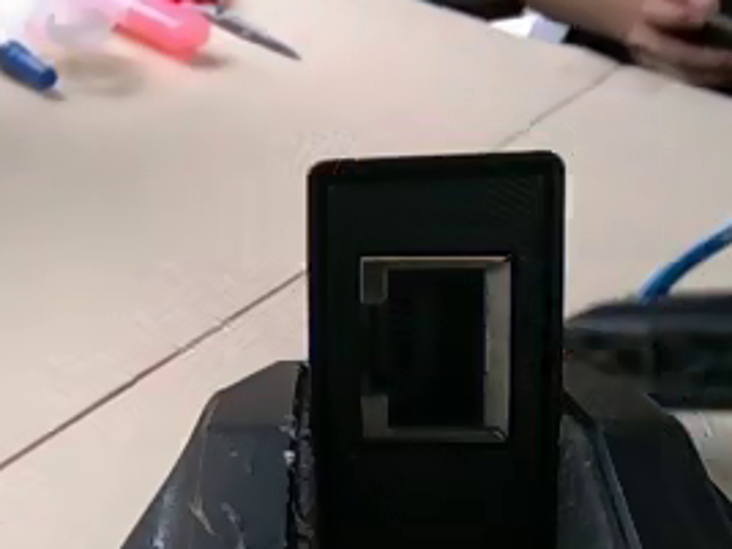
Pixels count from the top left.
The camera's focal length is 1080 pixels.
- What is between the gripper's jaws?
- A black block with a rectangular opening
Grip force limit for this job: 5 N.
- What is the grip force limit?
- 5 N
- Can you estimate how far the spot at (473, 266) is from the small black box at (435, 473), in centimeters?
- 1.6 centimeters
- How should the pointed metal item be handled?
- Keep clear of its pointed tip and pick it up from the other end.
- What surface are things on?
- They are on a pale beige tabletop with a dark seam running across it.
